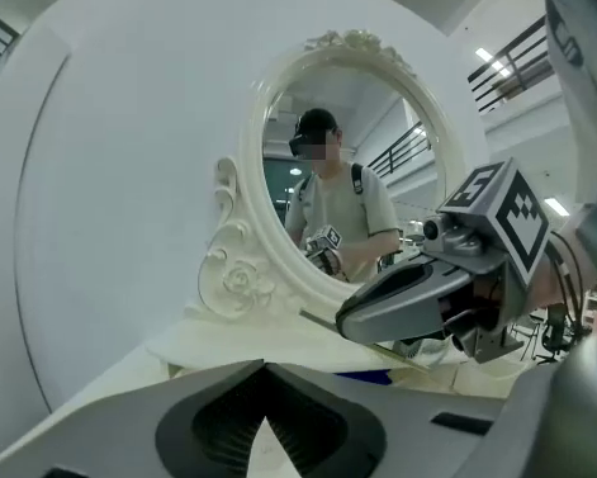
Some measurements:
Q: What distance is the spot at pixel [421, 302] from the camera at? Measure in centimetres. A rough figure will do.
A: The depth is 12 cm.
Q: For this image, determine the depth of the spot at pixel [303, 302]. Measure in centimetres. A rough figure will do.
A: Maybe 36 cm.
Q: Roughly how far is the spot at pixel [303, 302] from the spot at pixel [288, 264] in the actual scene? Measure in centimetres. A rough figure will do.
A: Estimated: 8 cm.
